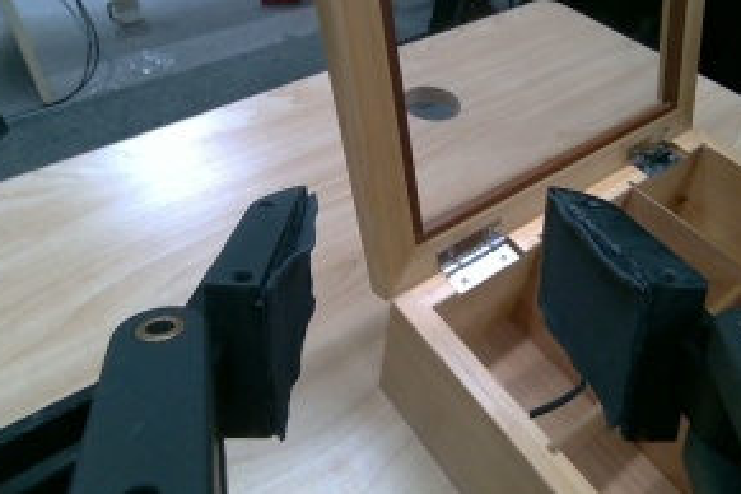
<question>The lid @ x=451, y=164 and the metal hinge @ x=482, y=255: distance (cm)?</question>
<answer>4.6 cm</answer>
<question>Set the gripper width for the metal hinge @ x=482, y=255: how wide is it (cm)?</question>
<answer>2.0 cm</answer>
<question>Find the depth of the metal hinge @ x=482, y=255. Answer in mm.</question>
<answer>247 mm</answer>
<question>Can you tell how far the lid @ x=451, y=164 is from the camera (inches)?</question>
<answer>10.3 in</answer>
